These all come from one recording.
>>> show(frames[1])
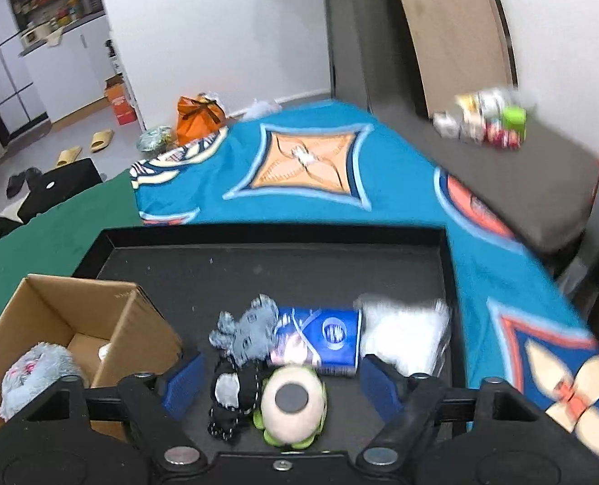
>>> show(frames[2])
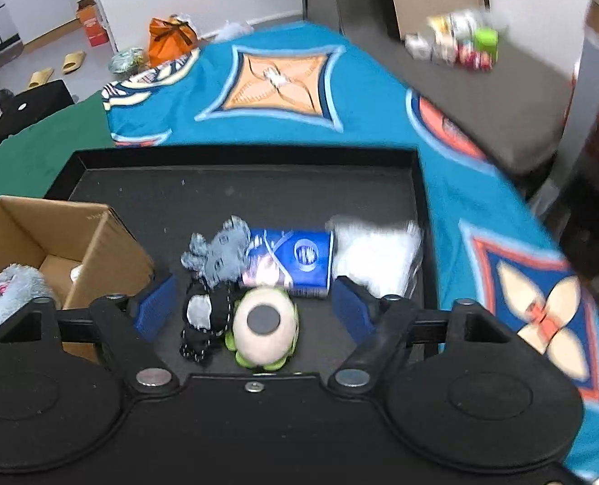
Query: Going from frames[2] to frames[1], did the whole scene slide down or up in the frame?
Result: down
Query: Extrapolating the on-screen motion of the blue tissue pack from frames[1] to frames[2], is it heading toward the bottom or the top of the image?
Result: the top
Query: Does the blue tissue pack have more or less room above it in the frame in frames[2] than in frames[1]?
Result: less
